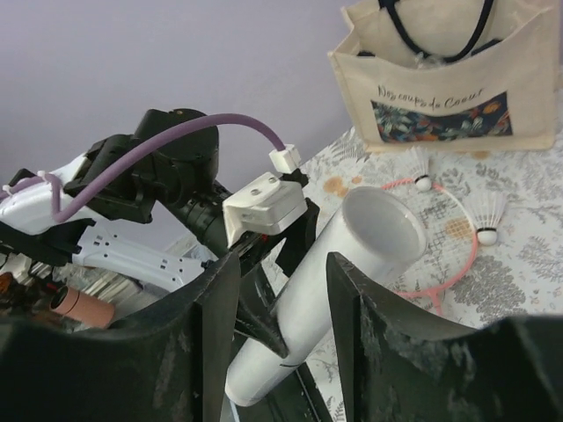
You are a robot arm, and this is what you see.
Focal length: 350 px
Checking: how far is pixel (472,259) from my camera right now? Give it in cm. Its depth is about 52.2 cm.
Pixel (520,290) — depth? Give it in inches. I'd estimate 18.8 in.
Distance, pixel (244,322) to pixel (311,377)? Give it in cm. Approximately 30.3 cm.
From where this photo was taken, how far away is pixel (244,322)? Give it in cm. 31.6 cm from the camera.
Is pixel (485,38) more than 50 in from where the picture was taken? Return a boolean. false
